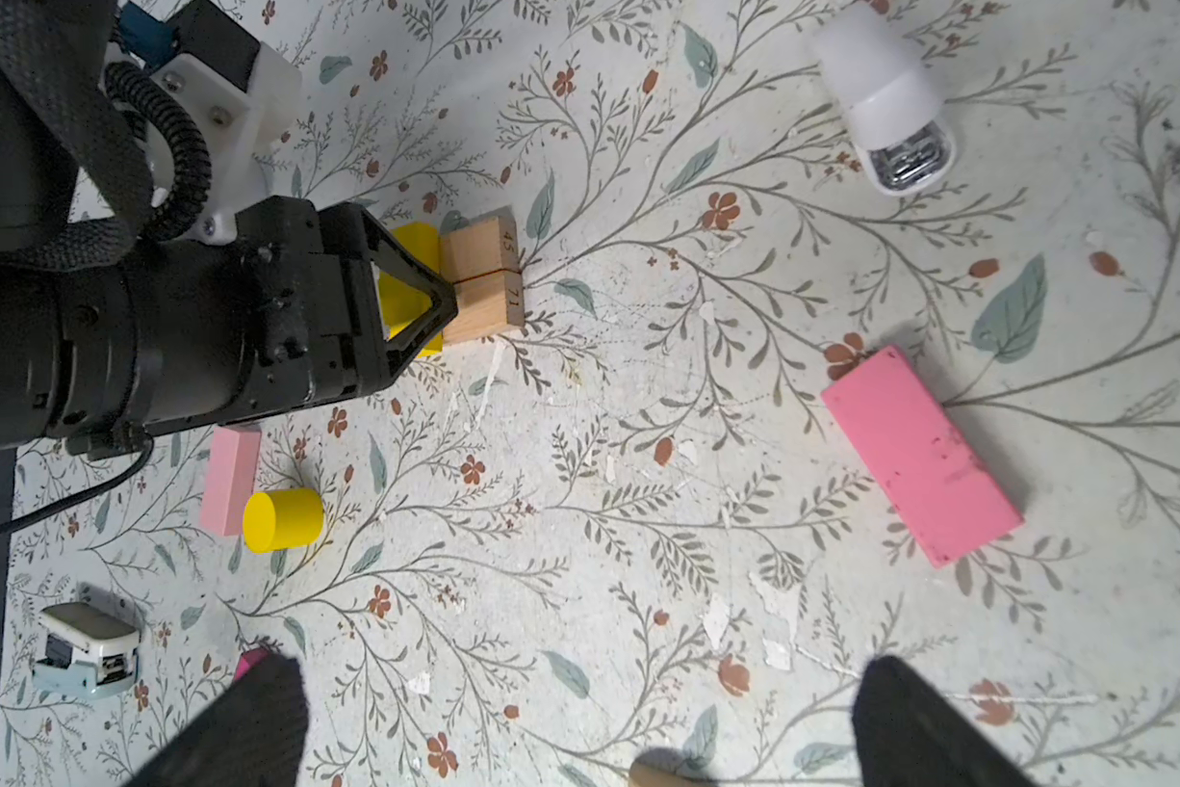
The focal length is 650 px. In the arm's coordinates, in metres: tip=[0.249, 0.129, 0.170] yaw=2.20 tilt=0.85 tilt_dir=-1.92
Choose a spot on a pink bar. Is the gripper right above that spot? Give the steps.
Pink bar: pixel (957, 513)
Where the gripper would land: (823, 557)
Gap right in the image: about 0.043 m
Gap up in the image: about 0.017 m
Image right, in the arm's axes = (cos(yaw), sin(yaw)) = (cos(2.20), sin(2.20)) = (-0.589, 0.808)
Image up, in the arm's axes = (-sin(yaw), cos(yaw)) = (-0.808, -0.589)
Move = gap right * image right + gap up * image up = 0.043 * (-0.589, 0.808) + 0.017 * (-0.808, -0.589) = (-0.039, 0.025) m
New position = tip + move = (0.249, 0.129) + (-0.039, 0.025) = (0.210, 0.154) m
Length of the move = sqrt((-0.039)^2 + 0.025^2) = 0.046 m
Lined up (within 0.02 m)? 0.046 >= 0.02, so no
